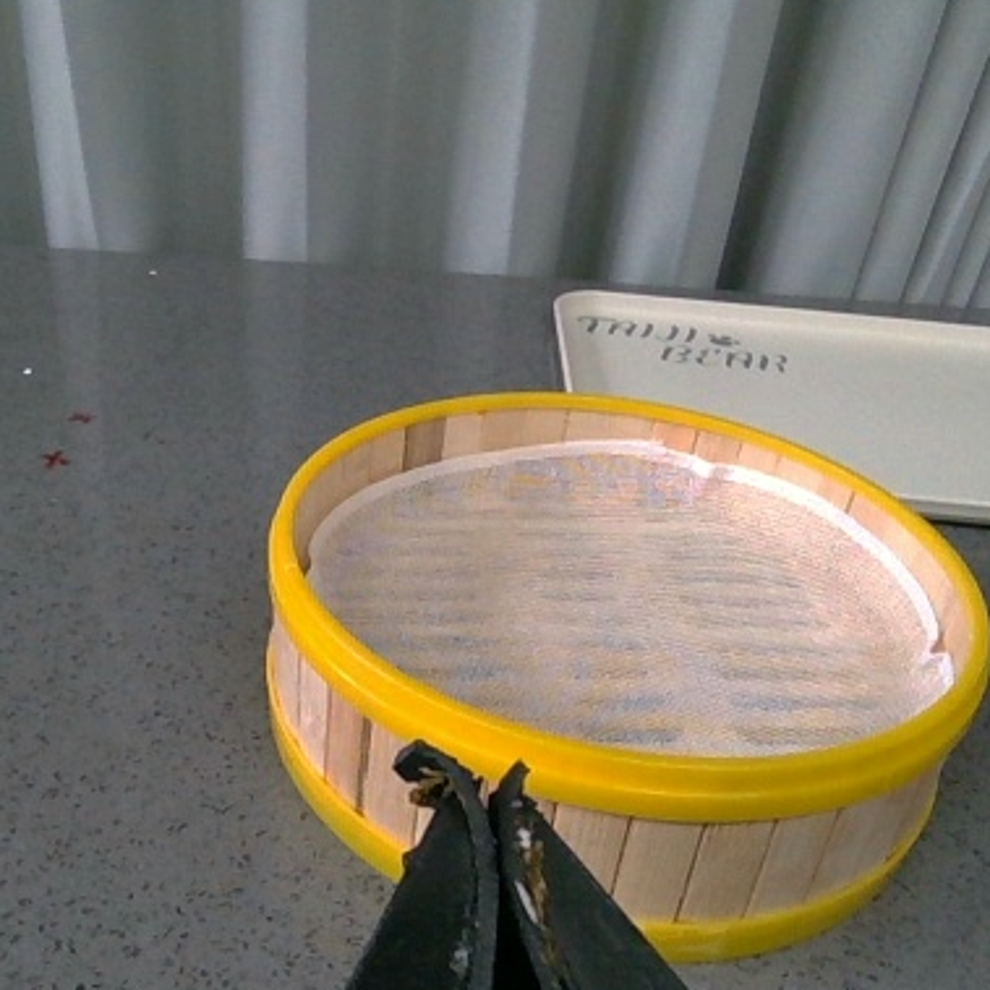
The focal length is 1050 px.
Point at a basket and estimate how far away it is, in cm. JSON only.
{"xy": [730, 852], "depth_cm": 24.9}
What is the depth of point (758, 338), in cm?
68.7
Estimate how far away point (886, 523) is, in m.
0.351
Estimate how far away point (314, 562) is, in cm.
33.5
